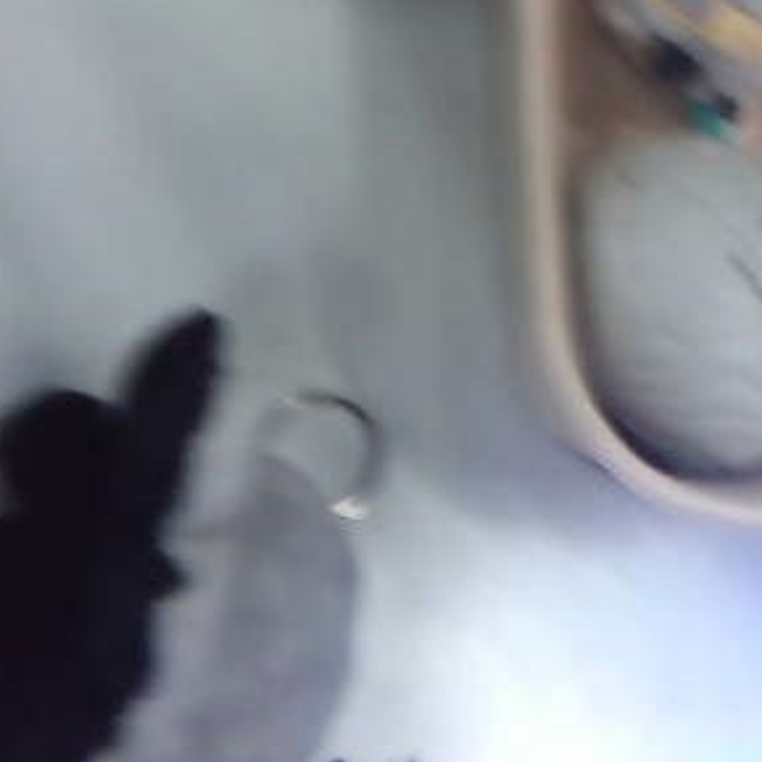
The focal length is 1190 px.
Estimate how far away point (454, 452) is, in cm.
25.4
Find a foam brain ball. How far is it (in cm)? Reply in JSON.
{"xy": [705, 275], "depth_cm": 23.0}
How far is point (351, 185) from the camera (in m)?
0.258
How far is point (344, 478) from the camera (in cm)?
24.3
